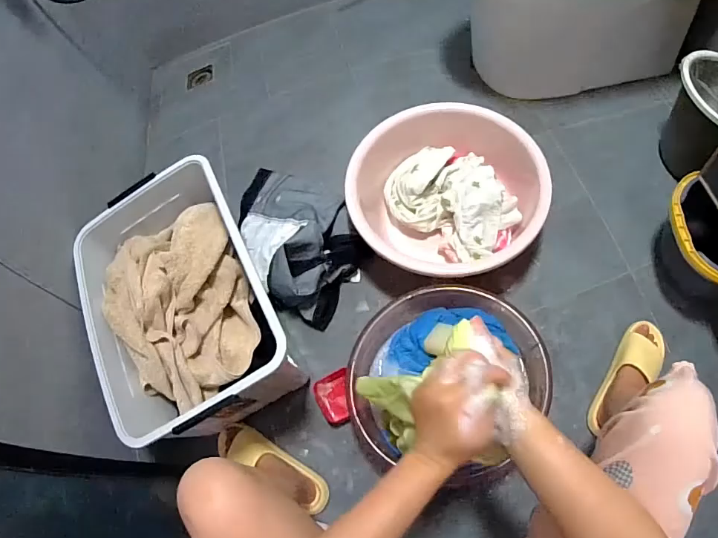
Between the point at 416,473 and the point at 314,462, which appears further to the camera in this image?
the point at 314,462

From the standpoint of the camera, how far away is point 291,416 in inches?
34.05

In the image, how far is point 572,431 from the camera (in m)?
0.758

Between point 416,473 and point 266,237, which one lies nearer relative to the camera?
point 416,473

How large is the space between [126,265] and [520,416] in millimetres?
699

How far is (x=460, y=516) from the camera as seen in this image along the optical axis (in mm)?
747

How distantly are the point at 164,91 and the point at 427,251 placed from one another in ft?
3.418

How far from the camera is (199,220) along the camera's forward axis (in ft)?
2.590

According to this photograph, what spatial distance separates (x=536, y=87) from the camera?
116.4 cm

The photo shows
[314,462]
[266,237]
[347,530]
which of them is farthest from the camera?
[266,237]

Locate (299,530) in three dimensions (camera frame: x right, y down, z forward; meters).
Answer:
(-0.062, 0.247, 0.382)

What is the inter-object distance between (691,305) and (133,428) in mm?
1605

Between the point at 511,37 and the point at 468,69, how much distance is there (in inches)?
6.11

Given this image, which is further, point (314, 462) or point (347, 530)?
point (314, 462)

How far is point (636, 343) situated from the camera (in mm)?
761

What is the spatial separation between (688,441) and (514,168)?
681mm

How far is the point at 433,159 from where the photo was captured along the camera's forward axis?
3.123 feet

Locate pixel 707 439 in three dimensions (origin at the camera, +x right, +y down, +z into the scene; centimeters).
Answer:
(32.5, 16.7, 31.7)

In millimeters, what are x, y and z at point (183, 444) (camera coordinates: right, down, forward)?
(-360, 351, 830)

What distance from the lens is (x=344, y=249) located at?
95.2 cm

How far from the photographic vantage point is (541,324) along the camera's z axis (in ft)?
2.850

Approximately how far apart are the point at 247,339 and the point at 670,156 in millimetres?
1033

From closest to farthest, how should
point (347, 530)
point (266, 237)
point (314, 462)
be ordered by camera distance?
point (347, 530), point (314, 462), point (266, 237)
